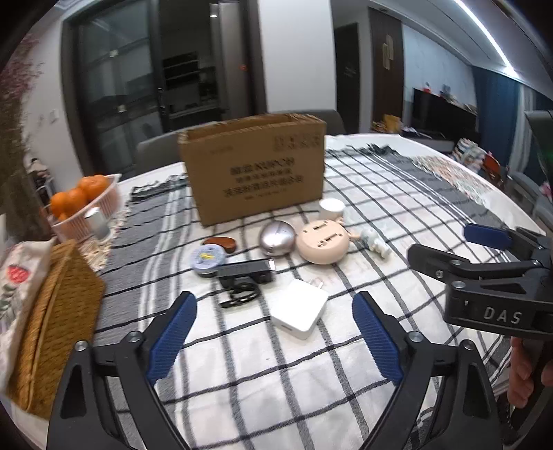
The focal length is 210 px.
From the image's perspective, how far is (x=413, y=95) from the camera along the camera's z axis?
7.131 ft

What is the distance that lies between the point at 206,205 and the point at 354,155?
1.642 feet

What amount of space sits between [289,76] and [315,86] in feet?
0.736

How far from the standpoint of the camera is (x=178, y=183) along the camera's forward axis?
1.718 feet

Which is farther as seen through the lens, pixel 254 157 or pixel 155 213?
pixel 155 213

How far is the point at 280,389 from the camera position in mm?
158

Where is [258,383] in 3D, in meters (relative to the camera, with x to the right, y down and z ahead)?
(-0.015, 0.139, 0.164)

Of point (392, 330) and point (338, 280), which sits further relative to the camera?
point (338, 280)

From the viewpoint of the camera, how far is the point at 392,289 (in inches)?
9.11

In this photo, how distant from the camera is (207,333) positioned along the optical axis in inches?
8.14

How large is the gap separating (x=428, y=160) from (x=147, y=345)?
2.916ft

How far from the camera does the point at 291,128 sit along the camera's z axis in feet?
0.960

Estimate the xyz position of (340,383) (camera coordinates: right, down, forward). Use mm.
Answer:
(62, 138, 156)

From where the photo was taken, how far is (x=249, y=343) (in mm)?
197

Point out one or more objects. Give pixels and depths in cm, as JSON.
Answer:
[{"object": "black clip light", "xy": [246, 269], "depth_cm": 24.3}, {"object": "white charger", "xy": [299, 313], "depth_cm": 19.8}, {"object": "checked cloth", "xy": [332, 374], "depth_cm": 16.4}]

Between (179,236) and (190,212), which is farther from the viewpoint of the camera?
(190,212)

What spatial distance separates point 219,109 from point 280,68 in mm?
2048

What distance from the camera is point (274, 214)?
374 millimetres
